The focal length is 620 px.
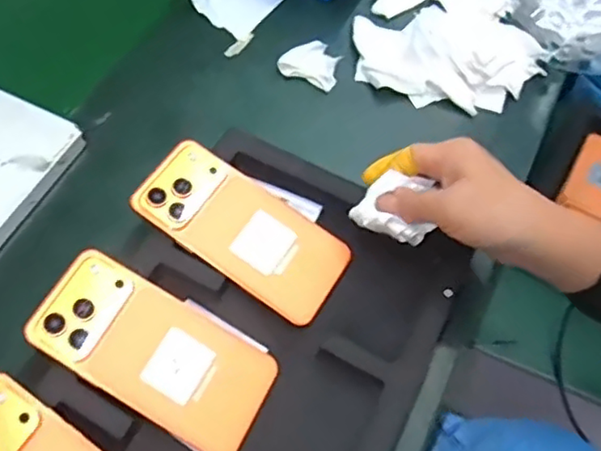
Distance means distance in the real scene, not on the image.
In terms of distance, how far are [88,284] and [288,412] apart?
0.534 ft

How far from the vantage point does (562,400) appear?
70.9 centimetres

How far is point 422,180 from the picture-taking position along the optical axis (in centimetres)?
45.0

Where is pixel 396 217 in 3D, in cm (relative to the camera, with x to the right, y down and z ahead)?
(6.7, -0.7, 44.1)

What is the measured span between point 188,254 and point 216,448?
0.444 ft

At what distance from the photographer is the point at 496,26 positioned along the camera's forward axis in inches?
24.43

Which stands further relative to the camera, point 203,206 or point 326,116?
point 326,116

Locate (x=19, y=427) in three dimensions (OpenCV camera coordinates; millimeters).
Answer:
(-177, 127, 385)

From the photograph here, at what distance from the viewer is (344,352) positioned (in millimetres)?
439

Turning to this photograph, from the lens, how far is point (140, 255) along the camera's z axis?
17.95 inches

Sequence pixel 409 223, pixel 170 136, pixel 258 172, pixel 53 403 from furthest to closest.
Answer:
pixel 170 136, pixel 258 172, pixel 409 223, pixel 53 403

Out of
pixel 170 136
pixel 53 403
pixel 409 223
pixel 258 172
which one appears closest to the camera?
pixel 53 403

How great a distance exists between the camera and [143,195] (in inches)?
18.23

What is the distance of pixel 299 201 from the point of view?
1.659ft

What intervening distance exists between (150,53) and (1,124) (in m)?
0.166

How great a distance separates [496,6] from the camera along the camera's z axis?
622 millimetres

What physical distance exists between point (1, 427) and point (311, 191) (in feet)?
0.905

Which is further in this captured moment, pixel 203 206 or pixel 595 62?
pixel 595 62

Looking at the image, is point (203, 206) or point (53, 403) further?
point (203, 206)

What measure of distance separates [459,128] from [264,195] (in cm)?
20.7

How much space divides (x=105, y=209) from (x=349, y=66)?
0.265 meters

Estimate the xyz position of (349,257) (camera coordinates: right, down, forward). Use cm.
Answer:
(3.7, 2.4, 48.2)

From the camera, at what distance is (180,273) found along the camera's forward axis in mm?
453
